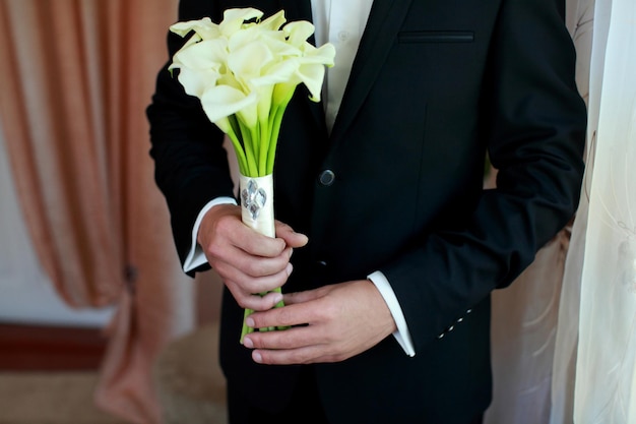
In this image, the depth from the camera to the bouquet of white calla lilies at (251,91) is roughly 105 centimeters.
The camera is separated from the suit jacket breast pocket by 121 centimeters.
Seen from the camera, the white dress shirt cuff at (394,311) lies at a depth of 118 centimeters.
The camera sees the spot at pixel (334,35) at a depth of 126 centimeters.
